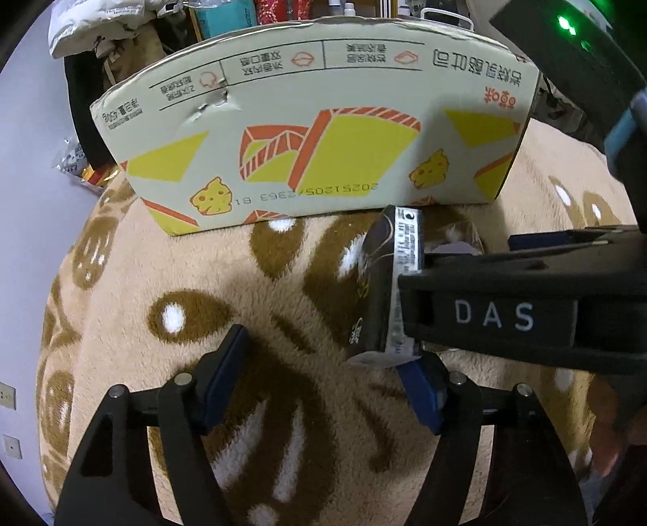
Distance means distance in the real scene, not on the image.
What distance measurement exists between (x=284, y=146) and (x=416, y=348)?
10.4 centimetres

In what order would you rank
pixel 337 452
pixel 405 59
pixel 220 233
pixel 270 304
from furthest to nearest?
1. pixel 220 233
2. pixel 270 304
3. pixel 337 452
4. pixel 405 59

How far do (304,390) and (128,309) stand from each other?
135mm

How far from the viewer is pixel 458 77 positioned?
0.076m

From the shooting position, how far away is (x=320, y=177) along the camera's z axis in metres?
0.127

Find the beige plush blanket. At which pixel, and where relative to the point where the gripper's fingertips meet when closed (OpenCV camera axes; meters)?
(141,263), offset (-0.137, -0.035, 0.025)

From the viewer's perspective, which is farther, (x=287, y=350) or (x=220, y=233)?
(x=220, y=233)

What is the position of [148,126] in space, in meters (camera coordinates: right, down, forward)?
(-0.082, -0.066, 0.085)

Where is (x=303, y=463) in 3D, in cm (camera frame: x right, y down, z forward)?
(-0.8, 9.8, 9.3)

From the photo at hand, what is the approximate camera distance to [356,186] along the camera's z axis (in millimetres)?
133

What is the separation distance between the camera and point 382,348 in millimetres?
79

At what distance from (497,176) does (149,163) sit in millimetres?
210

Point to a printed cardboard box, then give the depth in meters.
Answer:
(316,134), 0.104 meters

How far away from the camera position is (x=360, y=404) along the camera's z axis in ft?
0.350

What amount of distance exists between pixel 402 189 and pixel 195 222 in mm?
130

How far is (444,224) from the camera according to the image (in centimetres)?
15.0

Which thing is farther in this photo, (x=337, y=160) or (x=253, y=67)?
(x=337, y=160)

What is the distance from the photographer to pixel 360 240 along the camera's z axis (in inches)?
5.84

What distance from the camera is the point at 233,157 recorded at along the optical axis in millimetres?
111
